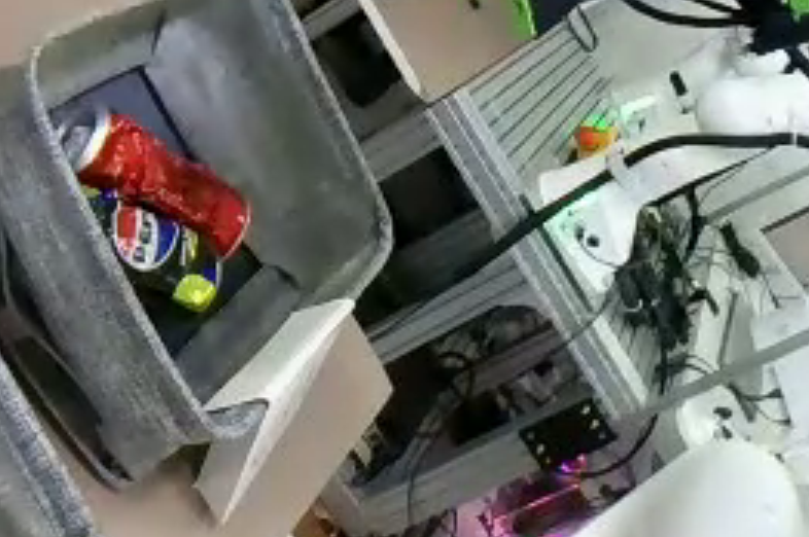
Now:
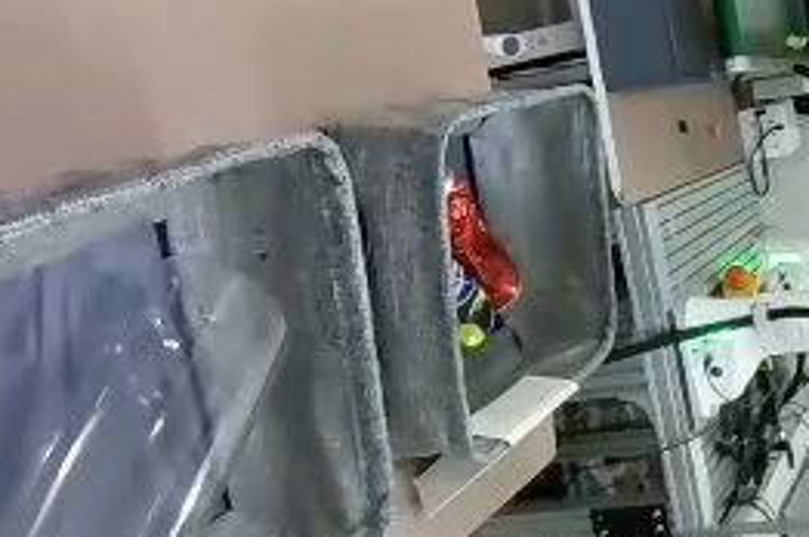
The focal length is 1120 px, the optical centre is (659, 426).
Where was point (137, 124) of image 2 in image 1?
out of view
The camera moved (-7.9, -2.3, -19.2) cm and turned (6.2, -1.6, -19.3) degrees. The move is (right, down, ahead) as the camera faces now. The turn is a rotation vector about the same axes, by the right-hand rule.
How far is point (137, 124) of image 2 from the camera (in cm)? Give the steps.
In image 1: out of view, so can't triangulate
Estimated depth ≈ 53.4 cm
